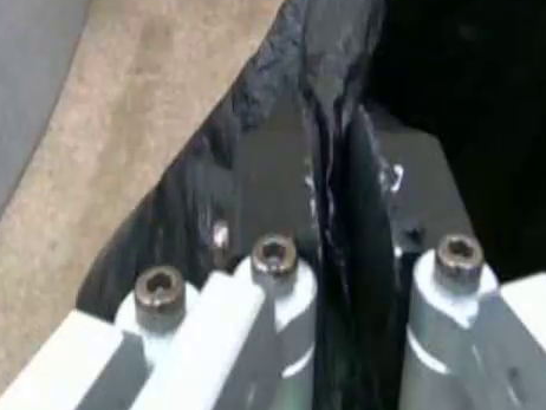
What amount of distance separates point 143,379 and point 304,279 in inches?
1.07

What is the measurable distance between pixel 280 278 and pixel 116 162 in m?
0.597

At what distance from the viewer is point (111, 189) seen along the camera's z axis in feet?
2.091

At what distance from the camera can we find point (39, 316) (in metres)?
0.557

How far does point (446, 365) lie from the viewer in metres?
0.092

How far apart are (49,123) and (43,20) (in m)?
0.093

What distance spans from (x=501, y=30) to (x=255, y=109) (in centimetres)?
11.9

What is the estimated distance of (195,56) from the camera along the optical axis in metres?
0.749

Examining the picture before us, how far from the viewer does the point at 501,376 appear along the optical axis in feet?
0.269

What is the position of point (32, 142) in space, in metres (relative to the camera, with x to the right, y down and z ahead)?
(-0.273, -0.054, 0.655)

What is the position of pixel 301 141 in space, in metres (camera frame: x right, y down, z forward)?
(0.006, -0.009, 0.113)

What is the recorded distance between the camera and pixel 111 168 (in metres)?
0.652

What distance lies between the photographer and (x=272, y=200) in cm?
10.2

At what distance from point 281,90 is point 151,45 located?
66.9cm

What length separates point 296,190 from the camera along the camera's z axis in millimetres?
104

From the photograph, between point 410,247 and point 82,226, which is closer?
point 410,247

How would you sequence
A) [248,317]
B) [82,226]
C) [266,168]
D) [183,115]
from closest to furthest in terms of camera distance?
1. [248,317]
2. [266,168]
3. [82,226]
4. [183,115]

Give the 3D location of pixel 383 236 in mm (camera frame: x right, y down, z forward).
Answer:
(19, 4, 101)

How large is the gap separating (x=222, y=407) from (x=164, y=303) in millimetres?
19

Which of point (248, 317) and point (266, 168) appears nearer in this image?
point (248, 317)

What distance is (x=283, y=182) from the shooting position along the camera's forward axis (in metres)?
0.105

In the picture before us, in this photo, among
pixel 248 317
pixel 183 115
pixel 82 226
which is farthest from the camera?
pixel 183 115
